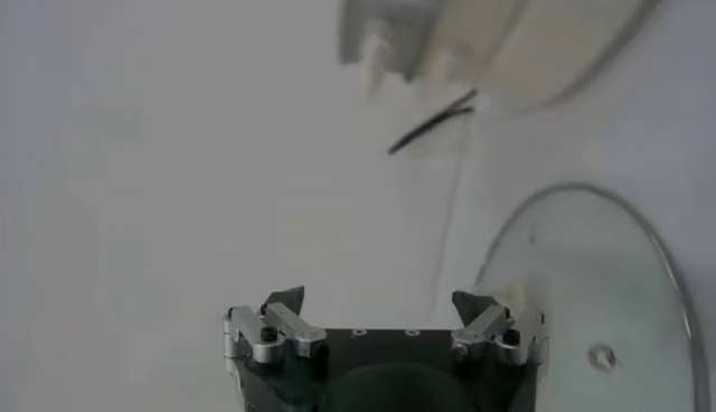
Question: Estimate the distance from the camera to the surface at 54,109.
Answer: 55.8 cm.

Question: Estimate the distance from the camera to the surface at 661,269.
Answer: 22.2 cm.

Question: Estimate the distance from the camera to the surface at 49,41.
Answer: 56.8 cm.

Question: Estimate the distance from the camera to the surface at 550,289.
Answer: 32.4 cm.

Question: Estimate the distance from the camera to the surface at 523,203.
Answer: 39.7 cm.

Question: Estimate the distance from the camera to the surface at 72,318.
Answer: 52.7 cm.

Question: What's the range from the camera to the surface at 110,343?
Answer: 52.9 cm.

